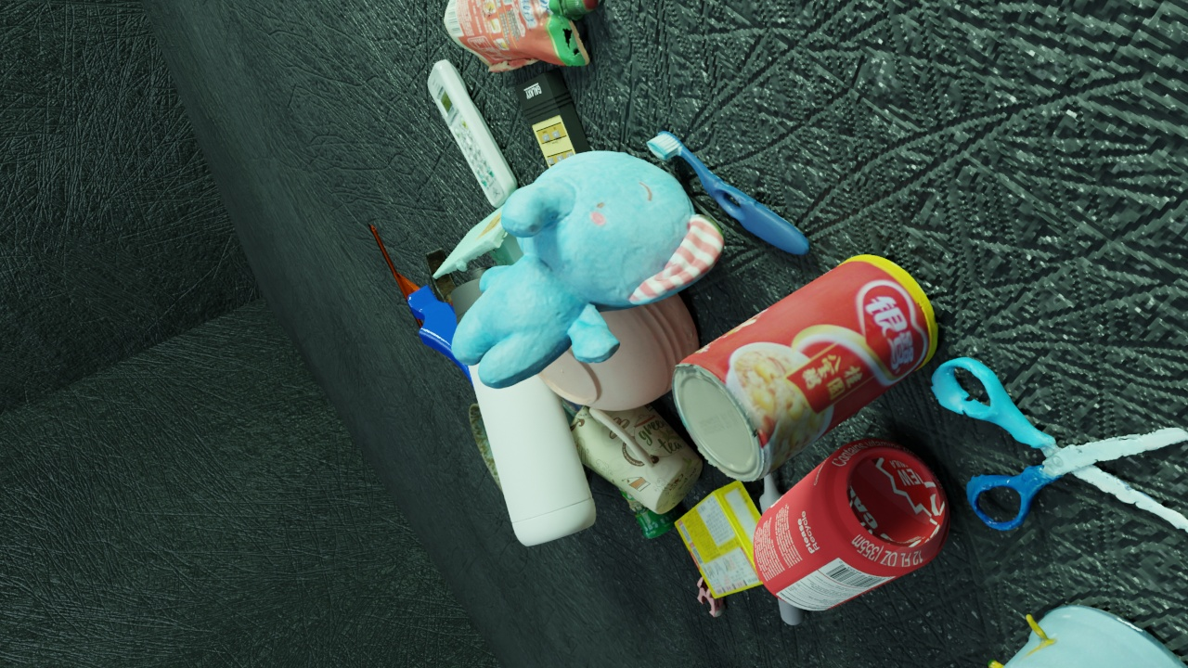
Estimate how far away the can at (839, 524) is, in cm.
51.3
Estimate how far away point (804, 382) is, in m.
0.387
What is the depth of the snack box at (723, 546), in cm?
69.3
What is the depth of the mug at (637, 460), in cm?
71.0
